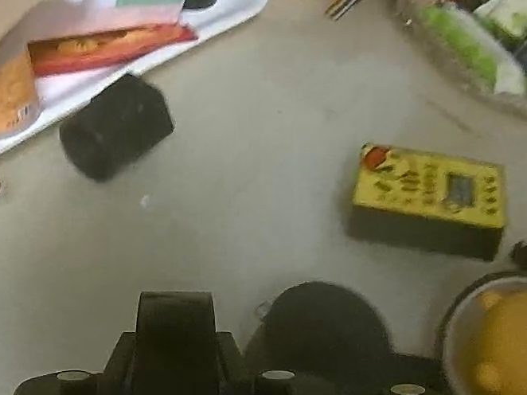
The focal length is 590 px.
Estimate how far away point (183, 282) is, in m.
0.288
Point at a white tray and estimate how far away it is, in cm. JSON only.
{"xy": [232, 1], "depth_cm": 43.8}
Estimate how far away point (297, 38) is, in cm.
44.3
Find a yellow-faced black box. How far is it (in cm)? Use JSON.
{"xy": [427, 200], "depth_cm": 29.9}
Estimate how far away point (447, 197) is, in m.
0.298
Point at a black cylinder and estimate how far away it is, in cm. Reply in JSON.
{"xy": [116, 138], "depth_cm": 29.2}
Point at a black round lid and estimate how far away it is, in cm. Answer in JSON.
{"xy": [323, 343], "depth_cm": 22.9}
